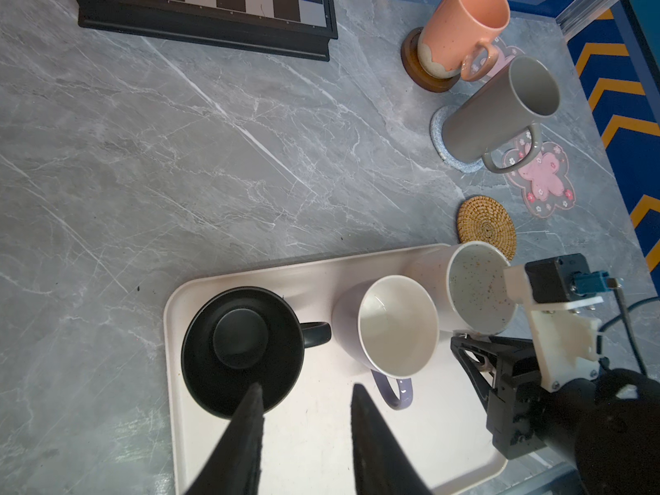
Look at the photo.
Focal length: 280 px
Q1. how far away is the spot at column 234, row 109 from the spot at column 310, row 102
Report lengths in inches. Round it.
A1. 4

Q2. Work out which of the spot at column 306, row 422 and the spot at column 310, row 102 is closer to the camera.
A2. spot at column 306, row 422

Q3. From this vantage point, how far off is the spot at column 616, row 340? Report lengths in inches. Round it.
A3. 19

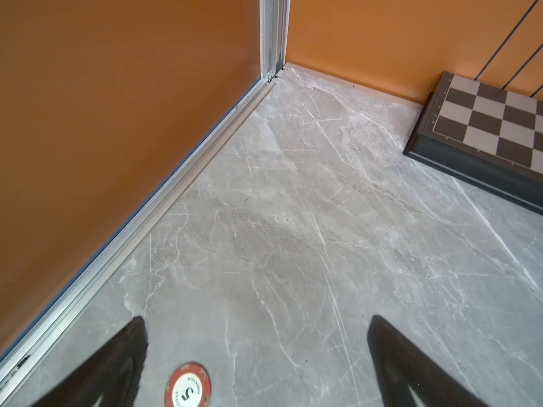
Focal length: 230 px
Q4. how far away is the spot at column 321, row 376 from the spot at column 333, row 102
Report lengths in inches. Round it.
A4. 14

Q5. Work out which of the spot at column 376, row 180 and the spot at column 321, row 376 is closer to the camera.
A5. spot at column 321, row 376

Q6. From this vantage point, how far off is the spot at column 66, row 204? Report lengths in inches. Round it.
A6. 9

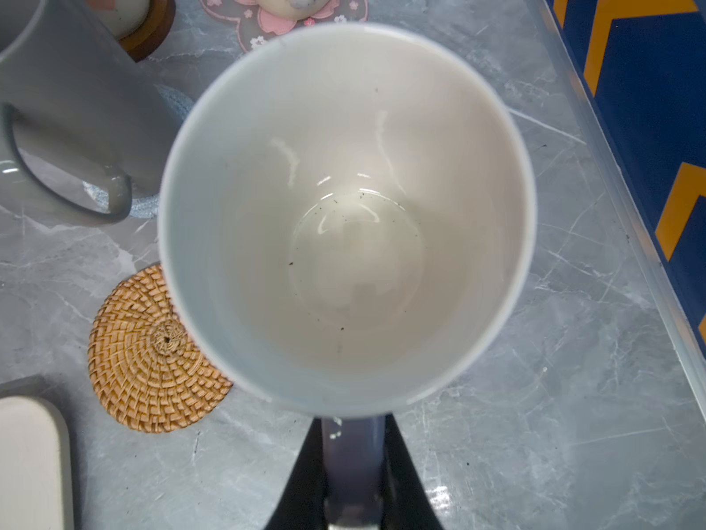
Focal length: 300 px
Q7. how far away is the spot at column 592, row 62 from the spot at column 566, row 191
Report lengths in inches. Round it.
A7. 6

Q8. Work out which of the spot at column 62, row 152 and the spot at column 624, row 82 is closer to the camera.
A8. spot at column 62, row 152

Q9. From this vantage point, how far off is the spot at column 422, row 514? Report lengths in inches. Round it.
A9. 2

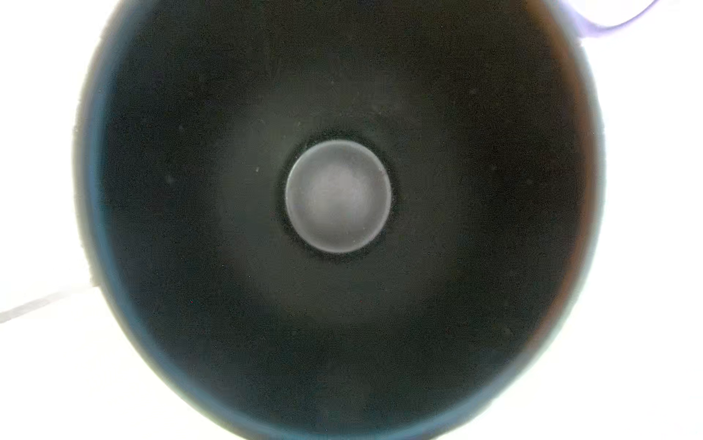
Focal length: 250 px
Q10. how far away is the spot at column 80, row 73 from the spot at column 342, row 411
Report lengths in inches. Round it.
A10. 8

Q11. Work out which of the spot at column 307, row 383 and the spot at column 80, row 73 is closer to the camera.
A11. spot at column 307, row 383

Q12. From this vantage point, how far off is the spot at column 363, row 387? Report lengths in inches. Round it.
A12. 3

